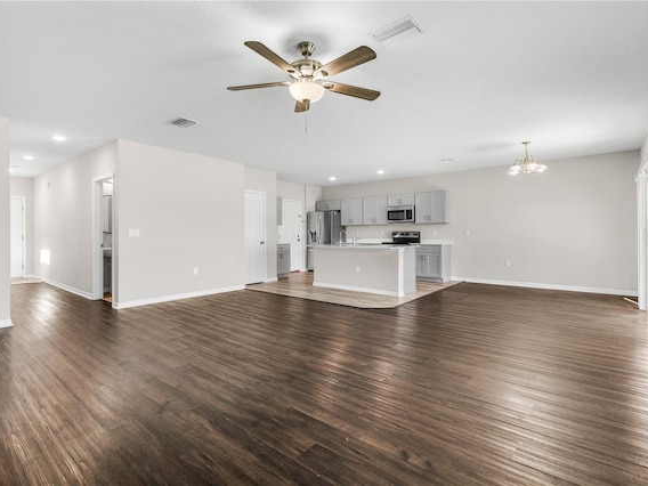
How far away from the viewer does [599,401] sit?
2.27 m

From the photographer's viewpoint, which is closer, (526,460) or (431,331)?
(526,460)

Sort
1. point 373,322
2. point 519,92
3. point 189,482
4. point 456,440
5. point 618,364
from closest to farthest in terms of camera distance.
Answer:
1. point 189,482
2. point 456,440
3. point 618,364
4. point 519,92
5. point 373,322

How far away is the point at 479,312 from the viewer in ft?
16.0

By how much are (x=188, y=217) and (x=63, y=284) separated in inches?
131

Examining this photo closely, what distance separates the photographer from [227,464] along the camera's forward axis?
164cm

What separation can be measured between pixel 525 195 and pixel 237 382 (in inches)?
277

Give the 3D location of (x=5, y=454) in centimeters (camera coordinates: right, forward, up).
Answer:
(-169, 172, -112)

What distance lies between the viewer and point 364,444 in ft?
5.93

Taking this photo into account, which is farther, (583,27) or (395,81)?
(395,81)

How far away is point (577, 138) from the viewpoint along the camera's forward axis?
5163mm

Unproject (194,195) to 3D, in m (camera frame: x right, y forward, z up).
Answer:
(-2.40, 6.05, 0.88)

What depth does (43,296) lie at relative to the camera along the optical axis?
6054 millimetres

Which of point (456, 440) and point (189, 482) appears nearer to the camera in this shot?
point (189, 482)

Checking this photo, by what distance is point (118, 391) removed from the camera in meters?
2.40

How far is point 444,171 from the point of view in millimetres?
7921

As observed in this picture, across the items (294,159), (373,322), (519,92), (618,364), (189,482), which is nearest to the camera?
(189,482)

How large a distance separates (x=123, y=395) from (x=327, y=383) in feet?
4.88

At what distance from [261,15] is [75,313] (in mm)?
4860

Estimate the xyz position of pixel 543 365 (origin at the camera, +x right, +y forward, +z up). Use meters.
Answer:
(1.93, 2.90, -1.08)

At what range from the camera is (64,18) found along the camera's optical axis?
7.34 ft

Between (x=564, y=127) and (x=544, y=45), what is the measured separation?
2573 millimetres

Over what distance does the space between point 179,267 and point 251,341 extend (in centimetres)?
299
